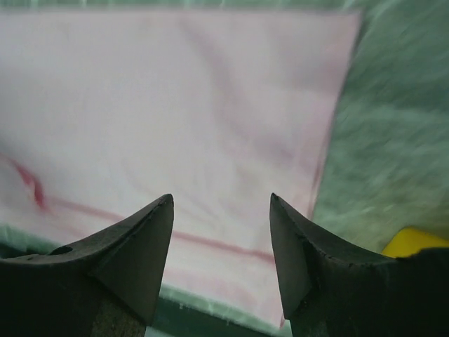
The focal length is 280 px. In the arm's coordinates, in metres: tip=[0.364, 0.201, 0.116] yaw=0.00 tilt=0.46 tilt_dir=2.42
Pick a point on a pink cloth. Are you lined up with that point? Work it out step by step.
Pink cloth: at (205, 107)
Going straight down, the gripper lands at: (267, 126)
Error right in the image ≈ -0.056 m
Error up in the image ≈ 0.010 m
Image right, in the arm's axes = (cos(yaw), sin(yaw)) = (cos(0.00), sin(0.00)) = (1.000, 0.000)
Image up, in the arm's axes = (-sin(yaw), cos(yaw)) = (0.000, 1.000)
Move = error right × image right + error up × image up = -0.056 × (1.000, 0.000) + 0.010 × (0.000, 1.000) = (-0.056, 0.010) m
New position = tip + move = (0.364, 0.201) + (-0.056, 0.010) = (0.308, 0.211) m
Distance to move = √((-0.056)² + 0.010²) = 0.057 m
Lined up (within 0.02 m)? 0.057 ≥ 0.02, so no
